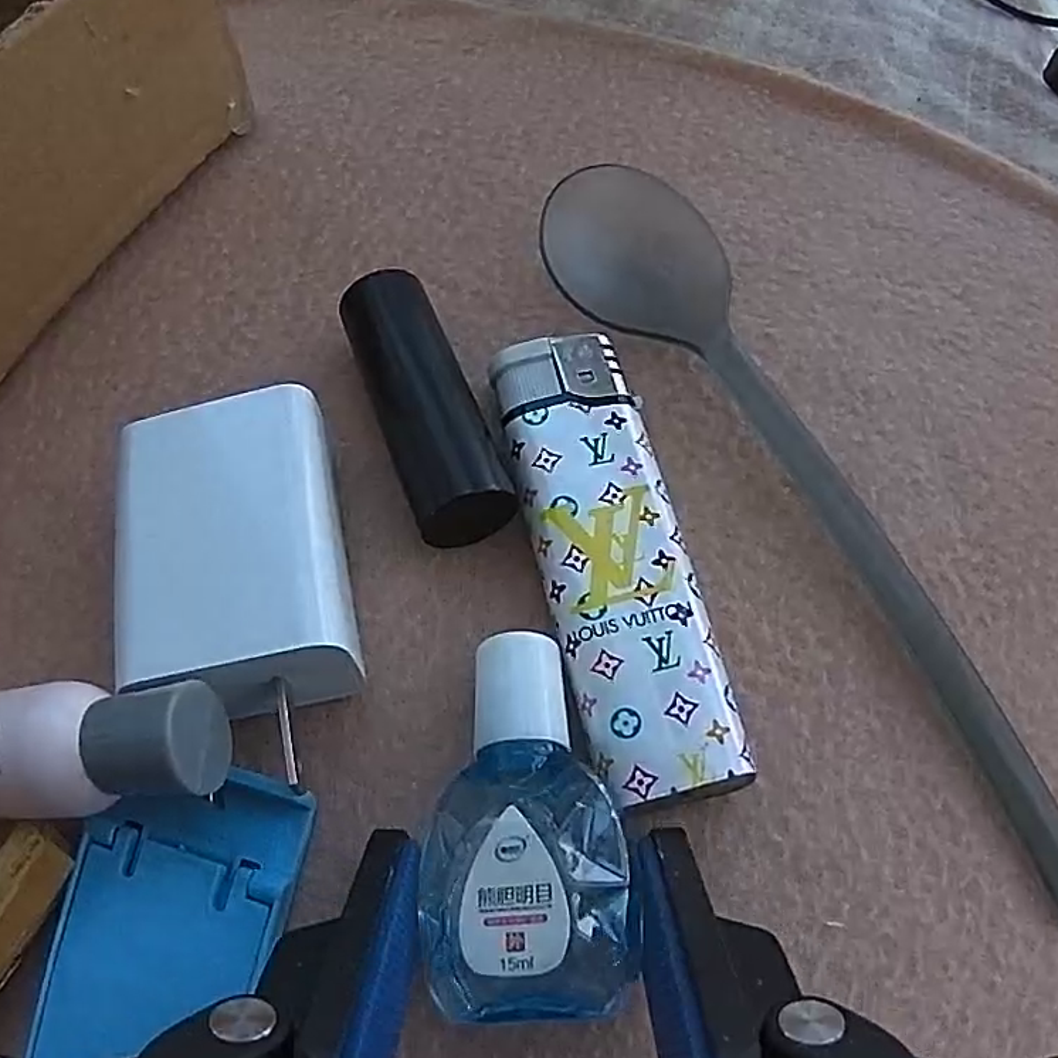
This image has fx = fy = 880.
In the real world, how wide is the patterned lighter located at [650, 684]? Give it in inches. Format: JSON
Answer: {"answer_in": 0.9}
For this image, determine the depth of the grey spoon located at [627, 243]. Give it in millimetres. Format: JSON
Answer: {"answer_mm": 160}
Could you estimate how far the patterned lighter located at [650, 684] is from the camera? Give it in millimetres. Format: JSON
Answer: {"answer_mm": 126}
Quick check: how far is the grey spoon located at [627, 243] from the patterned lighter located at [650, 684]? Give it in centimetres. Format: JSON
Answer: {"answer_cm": 9.1}
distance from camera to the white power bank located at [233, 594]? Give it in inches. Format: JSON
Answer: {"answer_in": 4.7}
